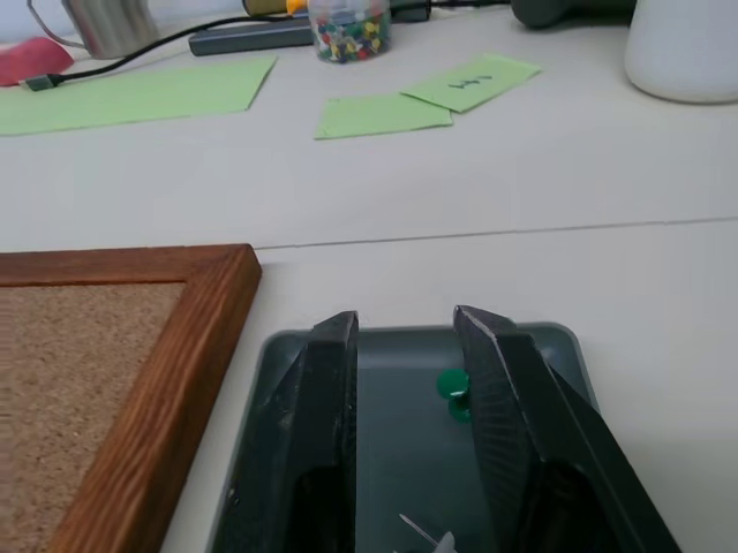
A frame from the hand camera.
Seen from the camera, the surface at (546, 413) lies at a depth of 6.3 cm.
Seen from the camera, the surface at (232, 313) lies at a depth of 15.8 cm.
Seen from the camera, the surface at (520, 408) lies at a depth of 6.4 cm.
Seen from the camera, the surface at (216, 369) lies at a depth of 14.5 cm.
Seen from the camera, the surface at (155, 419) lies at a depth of 12.4 cm.
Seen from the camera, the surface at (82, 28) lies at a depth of 43.0 cm.
